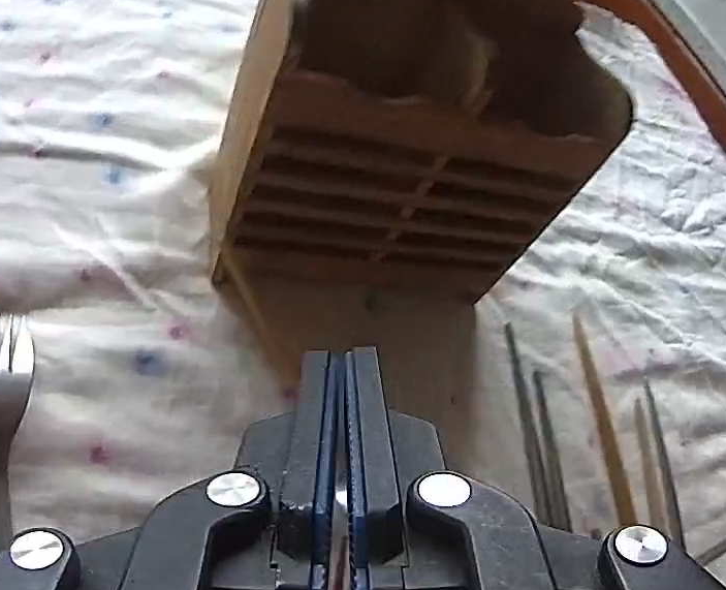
### depth of pixel [102, 316] relative to pixel [415, 503], how much more
(A) 12.1cm (B) 17.0cm
B

### What is the distance between the camera and pixel [436, 126]?
(A) 21.9cm (B) 39.7cm
A

### distance from camera to pixel [389, 219]?
(A) 45.7cm (B) 26.3cm
B

### What's the depth of pixel [154, 103] in this frame?
(A) 32.2cm (B) 18.2cm
A

### Where along the depth axis is pixel [487, 9], counting from the camera?
(A) 24.6cm (B) 12.1cm (C) 17.3cm
A

